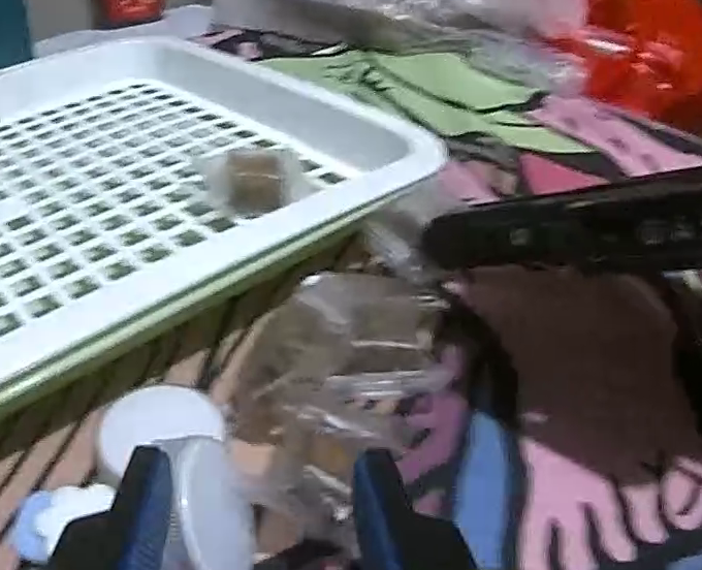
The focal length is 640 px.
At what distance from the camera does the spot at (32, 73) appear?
33.7 cm
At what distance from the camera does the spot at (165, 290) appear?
17.4 cm
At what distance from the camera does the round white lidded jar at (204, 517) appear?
13.2 cm
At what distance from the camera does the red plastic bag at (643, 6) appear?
41.2 cm
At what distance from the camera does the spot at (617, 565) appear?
15.3 cm
